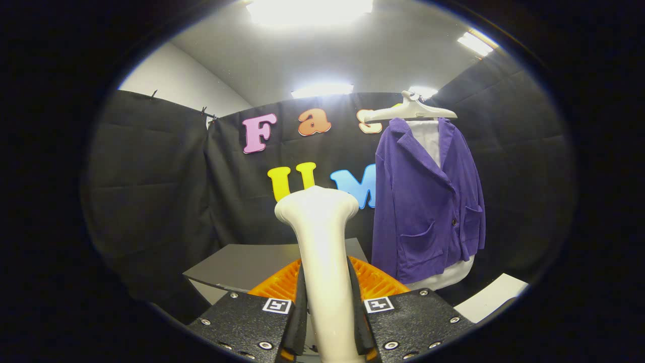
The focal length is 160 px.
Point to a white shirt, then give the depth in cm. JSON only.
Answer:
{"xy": [428, 138], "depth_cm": 45.3}

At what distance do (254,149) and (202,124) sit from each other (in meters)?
0.546

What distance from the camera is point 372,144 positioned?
1.066m

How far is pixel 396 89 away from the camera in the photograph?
104.99 inches

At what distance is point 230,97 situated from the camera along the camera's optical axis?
5.999 feet

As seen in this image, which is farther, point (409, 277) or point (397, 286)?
point (409, 277)

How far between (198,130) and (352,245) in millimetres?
1298

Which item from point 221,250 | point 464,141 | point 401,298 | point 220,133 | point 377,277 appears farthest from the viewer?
point 220,133

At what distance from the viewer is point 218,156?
95.5 cm

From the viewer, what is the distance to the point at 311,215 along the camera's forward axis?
0.143 m

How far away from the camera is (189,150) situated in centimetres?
78.9

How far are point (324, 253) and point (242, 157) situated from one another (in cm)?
110.8

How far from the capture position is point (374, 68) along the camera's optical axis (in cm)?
198.1

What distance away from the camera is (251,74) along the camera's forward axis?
68.48 inches

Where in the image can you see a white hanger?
[410,111]

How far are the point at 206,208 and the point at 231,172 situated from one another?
13.06 inches

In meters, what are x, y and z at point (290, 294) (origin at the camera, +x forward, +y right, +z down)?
(0.080, -0.022, 0.075)

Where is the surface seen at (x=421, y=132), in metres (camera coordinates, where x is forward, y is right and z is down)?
(0.455, 0.315, -0.212)

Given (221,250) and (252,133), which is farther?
(252,133)
